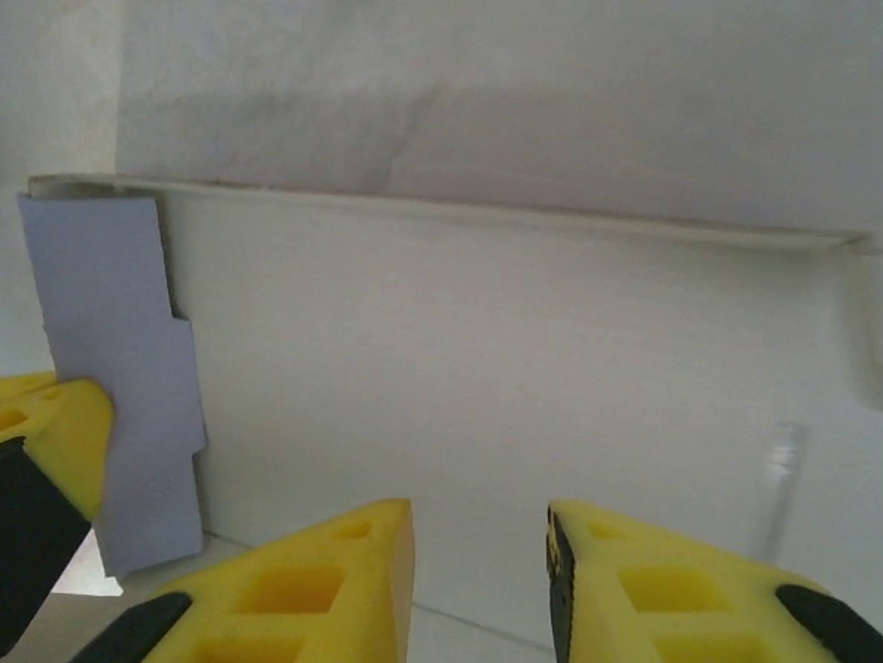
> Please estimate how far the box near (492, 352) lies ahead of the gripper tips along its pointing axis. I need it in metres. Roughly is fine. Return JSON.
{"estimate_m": 0.06}
